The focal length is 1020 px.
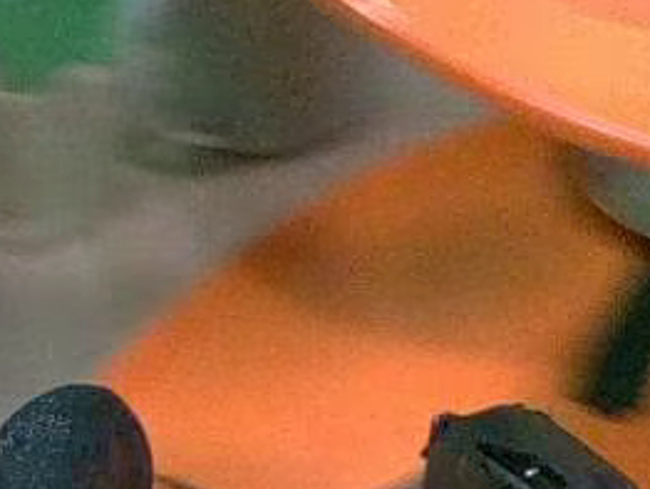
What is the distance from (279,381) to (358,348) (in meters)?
0.021

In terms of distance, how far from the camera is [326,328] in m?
0.251

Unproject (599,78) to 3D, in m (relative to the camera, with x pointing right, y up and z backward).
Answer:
(0.040, 0.024, -0.160)

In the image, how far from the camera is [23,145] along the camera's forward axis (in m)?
0.340

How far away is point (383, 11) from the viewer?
0.503 ft

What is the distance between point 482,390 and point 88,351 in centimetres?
10.4

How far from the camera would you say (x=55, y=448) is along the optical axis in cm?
8.0

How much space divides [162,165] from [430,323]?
0.391 feet

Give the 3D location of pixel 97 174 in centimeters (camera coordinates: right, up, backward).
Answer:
(-7.4, 2.2, -32.7)

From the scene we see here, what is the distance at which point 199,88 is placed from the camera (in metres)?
0.316

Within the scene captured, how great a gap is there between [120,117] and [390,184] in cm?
10.9

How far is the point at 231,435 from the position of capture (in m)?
0.228

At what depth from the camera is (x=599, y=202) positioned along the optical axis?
0.265 meters

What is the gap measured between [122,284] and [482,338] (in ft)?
0.342

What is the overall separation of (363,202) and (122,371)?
0.083 meters

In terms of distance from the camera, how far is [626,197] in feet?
0.851

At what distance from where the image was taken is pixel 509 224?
268mm

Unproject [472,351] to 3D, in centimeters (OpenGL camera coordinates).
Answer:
(3.4, -2.5, -24.2)
